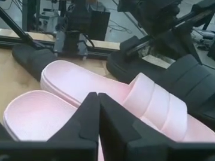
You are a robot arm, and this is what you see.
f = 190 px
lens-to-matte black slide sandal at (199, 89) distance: 0.292 m
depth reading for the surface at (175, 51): 0.350 m
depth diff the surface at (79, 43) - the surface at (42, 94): 0.499 m
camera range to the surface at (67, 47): 0.702 m
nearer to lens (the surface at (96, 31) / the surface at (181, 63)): the surface at (181, 63)
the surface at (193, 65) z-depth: 0.320 m
